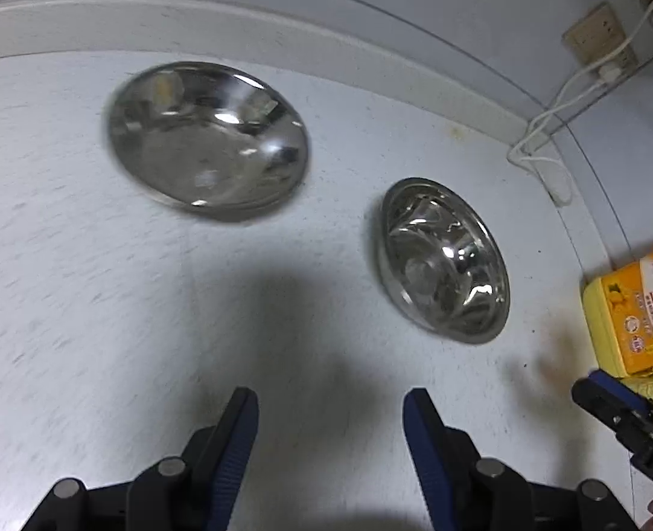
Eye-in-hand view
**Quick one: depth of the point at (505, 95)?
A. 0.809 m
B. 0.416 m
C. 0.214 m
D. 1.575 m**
B

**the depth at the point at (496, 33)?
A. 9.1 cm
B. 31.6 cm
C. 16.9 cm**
B

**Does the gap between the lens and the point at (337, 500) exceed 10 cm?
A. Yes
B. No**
A

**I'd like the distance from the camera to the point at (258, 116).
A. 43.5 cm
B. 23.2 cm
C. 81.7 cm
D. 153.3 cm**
B

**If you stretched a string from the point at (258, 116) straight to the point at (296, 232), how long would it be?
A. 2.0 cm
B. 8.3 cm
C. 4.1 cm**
B

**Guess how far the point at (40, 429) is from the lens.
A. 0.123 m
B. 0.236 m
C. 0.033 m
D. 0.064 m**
A

